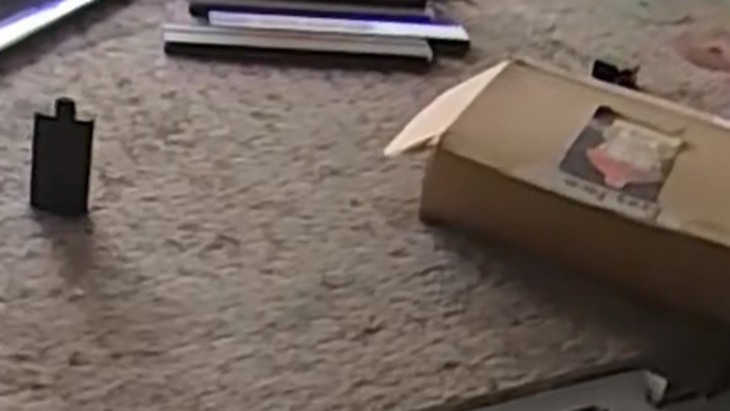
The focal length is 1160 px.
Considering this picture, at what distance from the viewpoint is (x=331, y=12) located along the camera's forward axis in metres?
1.258

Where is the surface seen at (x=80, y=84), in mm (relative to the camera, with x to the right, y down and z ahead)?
(-265, -112, 1056)

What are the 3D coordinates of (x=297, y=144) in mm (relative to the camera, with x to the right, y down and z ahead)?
(-60, -54, 1038)

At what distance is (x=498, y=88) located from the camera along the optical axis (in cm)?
101.1

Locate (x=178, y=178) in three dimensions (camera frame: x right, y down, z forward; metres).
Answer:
(-0.156, -0.023, 0.959)

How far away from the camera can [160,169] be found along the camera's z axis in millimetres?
968

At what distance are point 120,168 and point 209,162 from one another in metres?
0.079

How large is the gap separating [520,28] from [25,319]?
744 mm

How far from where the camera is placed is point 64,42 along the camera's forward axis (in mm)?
1124

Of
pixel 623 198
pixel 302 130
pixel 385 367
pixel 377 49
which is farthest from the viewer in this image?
pixel 377 49

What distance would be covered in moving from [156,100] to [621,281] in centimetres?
45.9

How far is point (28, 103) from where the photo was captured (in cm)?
103.0

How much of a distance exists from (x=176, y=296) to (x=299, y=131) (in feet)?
0.908

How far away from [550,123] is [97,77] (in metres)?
0.432

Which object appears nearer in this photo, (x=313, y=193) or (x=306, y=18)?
(x=313, y=193)

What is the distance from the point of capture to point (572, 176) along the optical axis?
0.916 metres

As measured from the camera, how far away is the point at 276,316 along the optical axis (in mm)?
836

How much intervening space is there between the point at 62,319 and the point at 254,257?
16.2cm

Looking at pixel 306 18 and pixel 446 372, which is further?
pixel 306 18

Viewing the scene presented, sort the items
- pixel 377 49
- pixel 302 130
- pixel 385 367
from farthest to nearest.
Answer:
pixel 377 49 > pixel 302 130 > pixel 385 367

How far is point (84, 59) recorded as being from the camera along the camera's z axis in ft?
3.659

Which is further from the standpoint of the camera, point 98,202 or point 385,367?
point 98,202

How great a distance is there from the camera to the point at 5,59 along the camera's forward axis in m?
1.065
